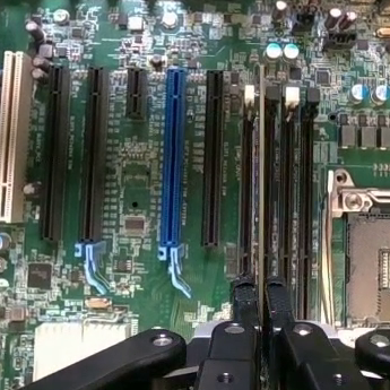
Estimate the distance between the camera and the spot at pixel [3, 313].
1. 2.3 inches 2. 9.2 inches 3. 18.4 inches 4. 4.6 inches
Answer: 2
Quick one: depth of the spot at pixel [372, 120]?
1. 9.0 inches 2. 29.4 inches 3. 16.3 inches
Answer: 1
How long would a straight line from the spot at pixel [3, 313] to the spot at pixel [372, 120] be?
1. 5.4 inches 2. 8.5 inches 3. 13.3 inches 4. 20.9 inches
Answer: 2
